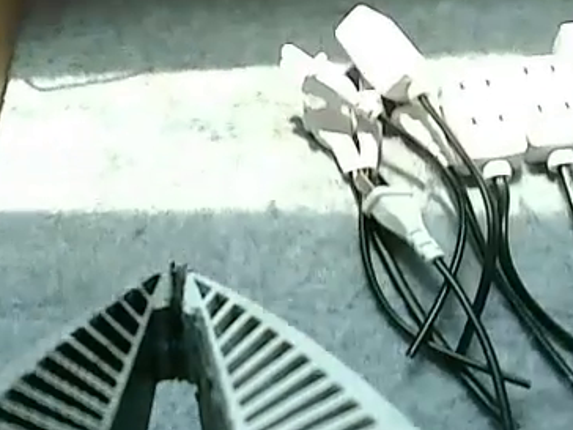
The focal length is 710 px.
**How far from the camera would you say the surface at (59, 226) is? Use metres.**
0.31 metres

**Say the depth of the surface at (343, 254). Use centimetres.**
30 centimetres

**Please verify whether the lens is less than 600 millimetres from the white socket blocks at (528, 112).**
Yes

